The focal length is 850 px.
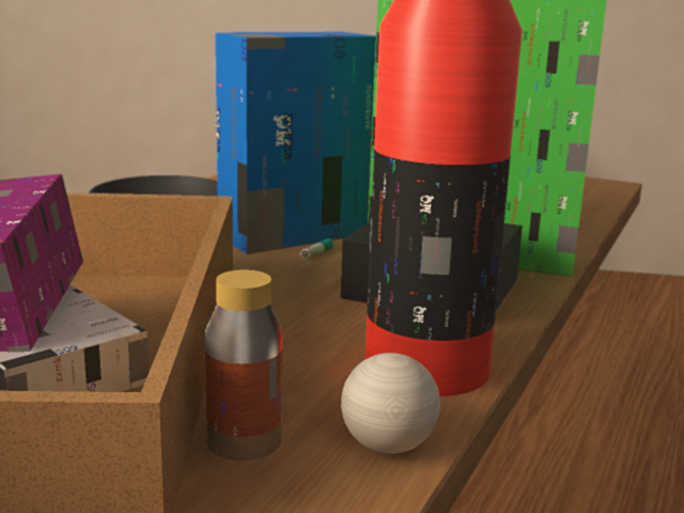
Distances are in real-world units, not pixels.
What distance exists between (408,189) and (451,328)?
9.5 centimetres

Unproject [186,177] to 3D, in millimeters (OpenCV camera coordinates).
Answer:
(-178, -90, 970)

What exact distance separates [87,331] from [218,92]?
359mm

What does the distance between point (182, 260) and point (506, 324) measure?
11.25 inches

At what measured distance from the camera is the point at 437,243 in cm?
52.3

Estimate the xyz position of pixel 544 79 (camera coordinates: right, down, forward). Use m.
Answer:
(0.180, -0.157, 0.751)

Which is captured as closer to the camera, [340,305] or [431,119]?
[431,119]

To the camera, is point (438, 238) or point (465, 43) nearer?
point (465, 43)

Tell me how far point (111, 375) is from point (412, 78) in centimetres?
26.1

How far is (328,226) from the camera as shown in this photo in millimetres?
873

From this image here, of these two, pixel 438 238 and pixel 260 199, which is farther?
pixel 260 199

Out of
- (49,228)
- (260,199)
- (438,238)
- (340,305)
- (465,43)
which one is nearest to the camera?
(465,43)

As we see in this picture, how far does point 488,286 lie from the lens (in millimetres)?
547

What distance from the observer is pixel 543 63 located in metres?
0.747

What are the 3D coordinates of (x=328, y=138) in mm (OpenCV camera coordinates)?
(-13, -118, 843)

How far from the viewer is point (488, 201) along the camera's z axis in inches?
20.63

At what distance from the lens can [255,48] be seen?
2.529 feet

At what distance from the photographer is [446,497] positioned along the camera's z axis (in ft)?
1.545

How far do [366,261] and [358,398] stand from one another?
0.248 m

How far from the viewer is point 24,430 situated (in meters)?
0.382

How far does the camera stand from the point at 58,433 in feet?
1.256

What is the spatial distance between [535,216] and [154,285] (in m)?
0.353

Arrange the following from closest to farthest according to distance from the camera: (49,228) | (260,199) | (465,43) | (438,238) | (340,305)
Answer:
(465,43), (438,238), (49,228), (340,305), (260,199)
